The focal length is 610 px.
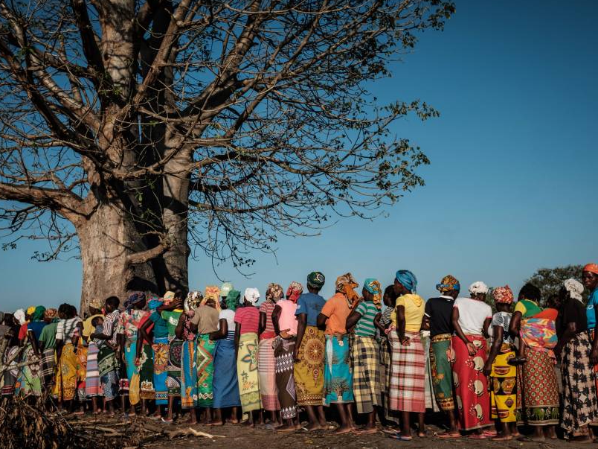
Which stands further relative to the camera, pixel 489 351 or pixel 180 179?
pixel 180 179

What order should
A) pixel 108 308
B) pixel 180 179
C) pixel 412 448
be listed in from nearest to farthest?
pixel 412 448
pixel 108 308
pixel 180 179

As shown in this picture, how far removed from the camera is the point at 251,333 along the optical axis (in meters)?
8.49

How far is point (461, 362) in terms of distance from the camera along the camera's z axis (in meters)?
6.96

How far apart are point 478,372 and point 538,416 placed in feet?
2.62

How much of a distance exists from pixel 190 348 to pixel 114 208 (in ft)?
11.3

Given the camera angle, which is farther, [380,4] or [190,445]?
[380,4]

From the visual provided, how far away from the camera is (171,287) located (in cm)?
1194

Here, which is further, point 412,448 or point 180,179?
point 180,179

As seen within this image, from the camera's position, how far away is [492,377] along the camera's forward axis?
707 cm

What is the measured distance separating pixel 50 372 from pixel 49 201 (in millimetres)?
3240

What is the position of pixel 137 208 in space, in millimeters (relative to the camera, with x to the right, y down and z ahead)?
(-2969, -288, 11183)

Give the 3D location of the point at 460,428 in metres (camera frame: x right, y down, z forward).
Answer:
(1.89, 2.38, 7.09)

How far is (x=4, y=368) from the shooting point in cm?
501

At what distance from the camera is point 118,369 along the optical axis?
9.62 m

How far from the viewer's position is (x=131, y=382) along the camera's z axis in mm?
9323

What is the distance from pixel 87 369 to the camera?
32.4ft

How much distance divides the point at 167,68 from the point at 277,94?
2.88 metres

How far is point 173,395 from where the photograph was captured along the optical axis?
29.0ft

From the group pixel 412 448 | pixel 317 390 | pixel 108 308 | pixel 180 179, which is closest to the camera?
pixel 412 448

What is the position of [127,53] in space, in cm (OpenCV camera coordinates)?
(-315, -313, 1114)

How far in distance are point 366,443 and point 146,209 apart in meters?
5.86

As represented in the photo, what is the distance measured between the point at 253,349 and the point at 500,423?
11.0 ft
